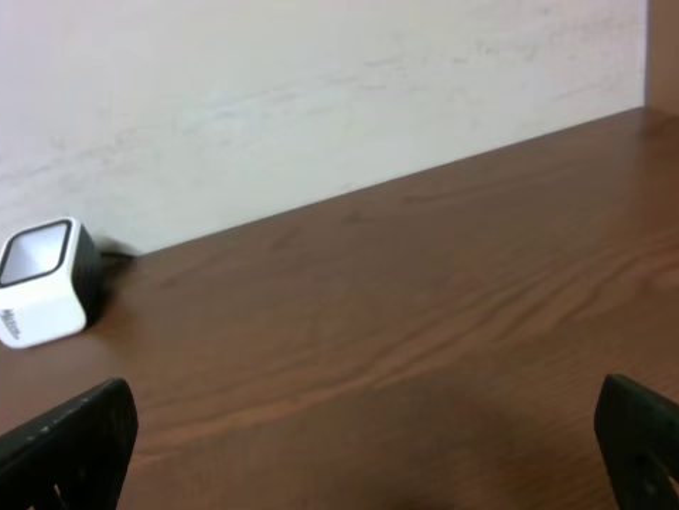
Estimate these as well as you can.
For this image, is the camera closer to pixel (461, 136) or not, when compared with pixel (14, 298)? Return a boolean.
=> false
Need depth of pixel (231, 138) from the camera. (Unit: inches) Roughly is fine.
=> 22 inches
Give the depth of pixel (461, 77) relative to the camera. (Unit: inches) Roughly is fine.
=> 22 inches
How far is pixel (231, 138) to pixel (135, 115)? (Unit: inches) Roughly is fine.
=> 4 inches
What's the depth of pixel (485, 122) in this frame? (Unit: inches) Roughly is fine.
=> 23 inches
How much more distant from the viewpoint is pixel (135, 115) than pixel (314, 387)? (Unit: inches) Roughly is fine.
=> 8 inches
Calculate the distance from pixel (461, 77) to pixel (461, 136). (Unit: inches) Roughly is fine.
=> 3 inches
Measure the straight-line distance from pixel (485, 122) to pixel (314, 387). (Unit: inches) Roughly is fine.
=> 17 inches
